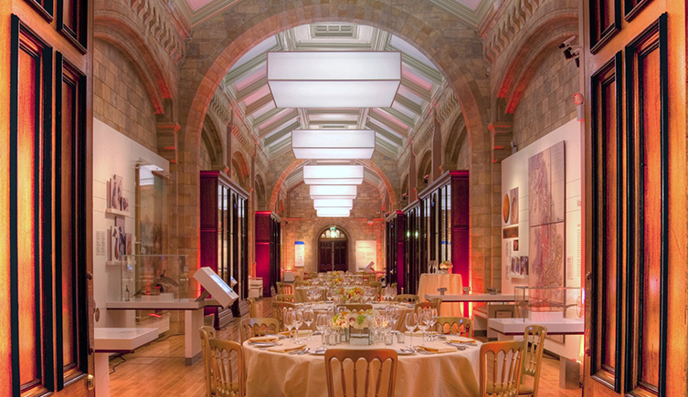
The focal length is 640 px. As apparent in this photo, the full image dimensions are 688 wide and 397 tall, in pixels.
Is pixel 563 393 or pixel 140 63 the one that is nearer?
pixel 563 393

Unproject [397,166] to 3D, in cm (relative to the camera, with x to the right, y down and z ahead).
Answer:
(221, -131, 2612)

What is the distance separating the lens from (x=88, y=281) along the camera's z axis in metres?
3.01

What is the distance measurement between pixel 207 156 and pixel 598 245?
44.8 feet

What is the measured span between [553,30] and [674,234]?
7.78 m

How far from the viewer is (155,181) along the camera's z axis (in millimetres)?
11227

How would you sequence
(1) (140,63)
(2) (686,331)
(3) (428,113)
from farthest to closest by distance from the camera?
(3) (428,113) → (1) (140,63) → (2) (686,331)

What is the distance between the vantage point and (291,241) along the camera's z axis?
1364 inches

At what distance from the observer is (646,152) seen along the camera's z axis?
2549 millimetres

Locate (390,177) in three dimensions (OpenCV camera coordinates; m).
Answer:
(1.92, -0.87, 26.31)

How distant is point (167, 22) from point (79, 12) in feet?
28.1

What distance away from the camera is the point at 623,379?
2680mm

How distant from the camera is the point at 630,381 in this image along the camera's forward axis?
265 cm

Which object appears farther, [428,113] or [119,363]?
[428,113]

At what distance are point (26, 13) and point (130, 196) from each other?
7732 millimetres

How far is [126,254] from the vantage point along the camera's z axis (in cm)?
949

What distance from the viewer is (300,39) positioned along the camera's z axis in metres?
15.7

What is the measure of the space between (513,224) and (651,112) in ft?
29.5

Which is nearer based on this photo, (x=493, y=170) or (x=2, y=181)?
(x=2, y=181)

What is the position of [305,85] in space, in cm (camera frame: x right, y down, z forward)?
(-57, -170, 955)

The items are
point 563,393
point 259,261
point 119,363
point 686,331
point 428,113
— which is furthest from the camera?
point 259,261

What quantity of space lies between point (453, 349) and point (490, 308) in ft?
14.5

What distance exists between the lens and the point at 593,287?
3.08 m
